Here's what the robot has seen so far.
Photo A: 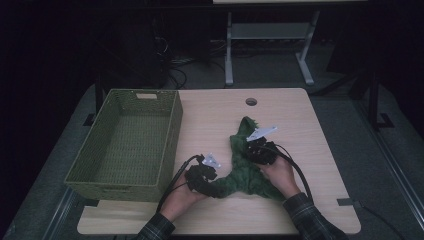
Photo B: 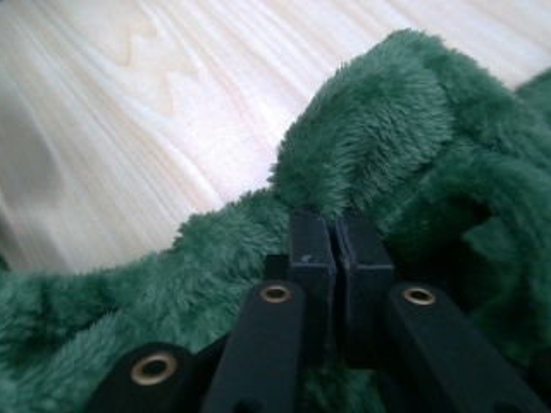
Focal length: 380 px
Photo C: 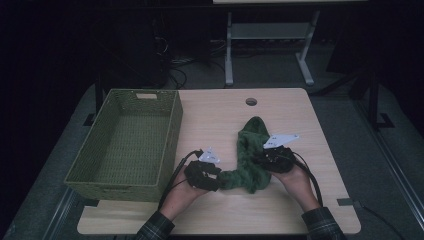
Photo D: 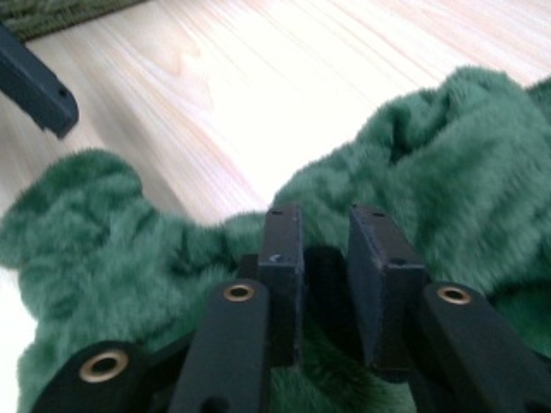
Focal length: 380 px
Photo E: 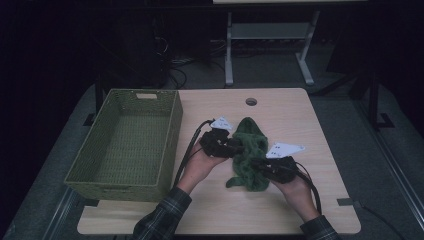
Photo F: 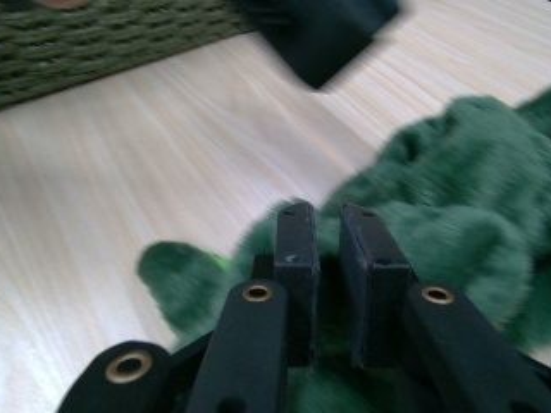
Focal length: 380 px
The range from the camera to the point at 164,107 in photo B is 17.5 cm.
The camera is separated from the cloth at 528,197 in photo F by 14.3 cm.
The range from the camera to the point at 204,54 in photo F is 31.4 cm.
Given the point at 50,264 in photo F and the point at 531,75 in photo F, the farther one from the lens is the point at 531,75 in photo F.
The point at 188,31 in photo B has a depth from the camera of 19.7 cm.
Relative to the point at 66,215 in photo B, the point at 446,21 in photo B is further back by 3.9 cm.
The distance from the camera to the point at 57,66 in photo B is 19.1 cm.
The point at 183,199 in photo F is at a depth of 21.7 cm.
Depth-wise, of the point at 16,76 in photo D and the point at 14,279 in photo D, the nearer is the point at 16,76 in photo D.
